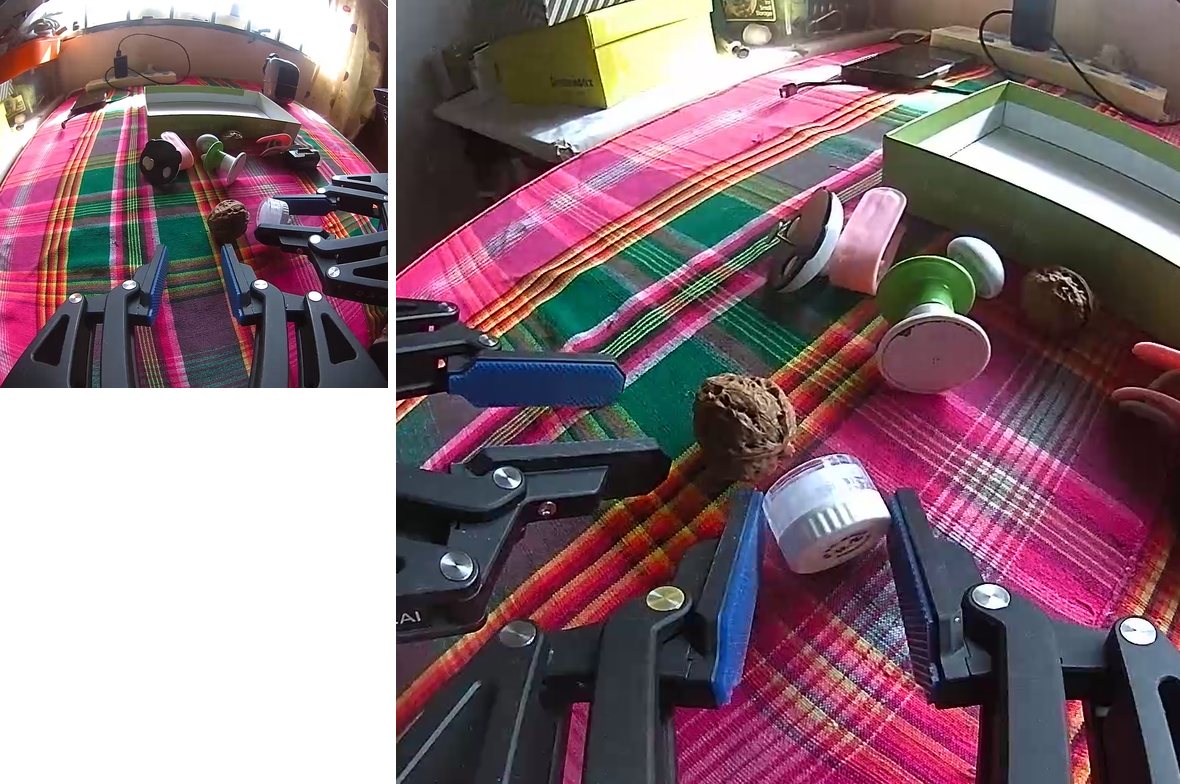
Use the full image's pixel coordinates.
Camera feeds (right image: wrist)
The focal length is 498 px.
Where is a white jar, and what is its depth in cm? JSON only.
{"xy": [829, 512], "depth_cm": 10.3}
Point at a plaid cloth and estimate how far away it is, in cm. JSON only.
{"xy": [1067, 524], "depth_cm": 12.6}
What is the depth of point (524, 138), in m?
0.37
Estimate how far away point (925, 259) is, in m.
0.15
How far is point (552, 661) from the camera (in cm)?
6.3
